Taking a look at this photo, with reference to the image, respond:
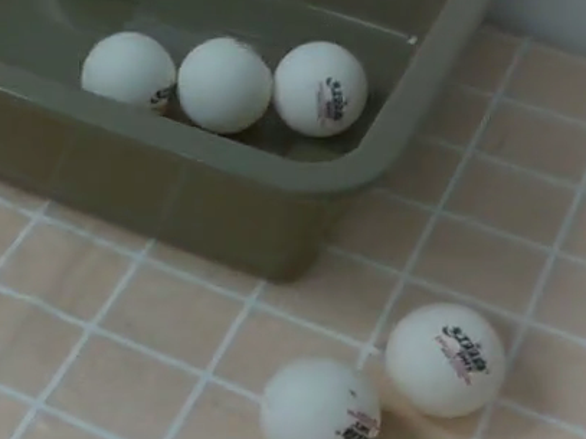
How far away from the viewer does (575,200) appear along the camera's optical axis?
1.806ft

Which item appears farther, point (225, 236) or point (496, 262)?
point (496, 262)

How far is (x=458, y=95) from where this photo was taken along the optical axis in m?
0.591

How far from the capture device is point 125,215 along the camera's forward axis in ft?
1.674

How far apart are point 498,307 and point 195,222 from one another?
12.1cm

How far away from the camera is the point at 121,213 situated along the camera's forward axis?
513 mm

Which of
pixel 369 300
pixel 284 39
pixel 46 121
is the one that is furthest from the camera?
pixel 284 39

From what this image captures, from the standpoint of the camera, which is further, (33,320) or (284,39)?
(284,39)

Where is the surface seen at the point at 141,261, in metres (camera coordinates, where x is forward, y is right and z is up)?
(0.511, -0.059, -0.016)

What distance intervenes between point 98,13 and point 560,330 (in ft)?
0.864

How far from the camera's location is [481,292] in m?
0.513

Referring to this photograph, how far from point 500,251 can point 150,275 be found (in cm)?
13.9

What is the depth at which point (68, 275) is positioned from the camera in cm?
50.4

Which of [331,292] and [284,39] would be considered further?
[284,39]

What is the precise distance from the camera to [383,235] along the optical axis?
0.530m

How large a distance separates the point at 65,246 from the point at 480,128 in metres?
0.189

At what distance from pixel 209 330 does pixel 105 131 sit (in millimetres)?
94

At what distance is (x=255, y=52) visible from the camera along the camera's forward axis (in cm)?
55.2

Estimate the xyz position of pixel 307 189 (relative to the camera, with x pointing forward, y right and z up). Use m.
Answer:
(0.423, 0.005, 0.010)

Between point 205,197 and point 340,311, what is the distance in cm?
7.3

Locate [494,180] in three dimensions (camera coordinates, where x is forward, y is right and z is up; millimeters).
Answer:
(555, 83, 16)

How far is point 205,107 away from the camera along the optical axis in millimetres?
540

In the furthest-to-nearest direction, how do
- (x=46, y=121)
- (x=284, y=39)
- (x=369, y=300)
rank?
(x=284, y=39)
(x=369, y=300)
(x=46, y=121)
